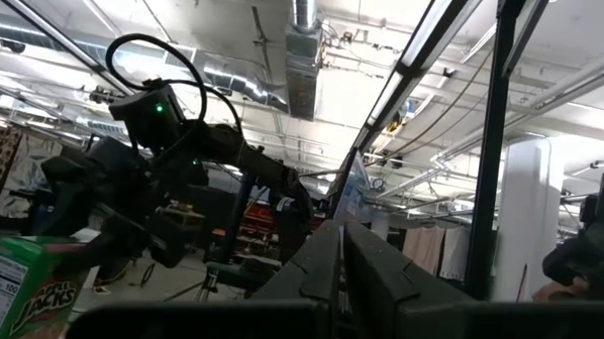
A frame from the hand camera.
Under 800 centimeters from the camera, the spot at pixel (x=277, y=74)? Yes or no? yes
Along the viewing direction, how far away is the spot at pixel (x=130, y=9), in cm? 352.7 centimeters
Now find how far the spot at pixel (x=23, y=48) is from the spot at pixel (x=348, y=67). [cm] 426.5 centimeters
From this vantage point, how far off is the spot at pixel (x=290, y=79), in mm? 3559 millimeters
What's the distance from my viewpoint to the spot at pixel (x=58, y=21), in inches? 152.3 inches
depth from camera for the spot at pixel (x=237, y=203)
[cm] 130.8 centimeters
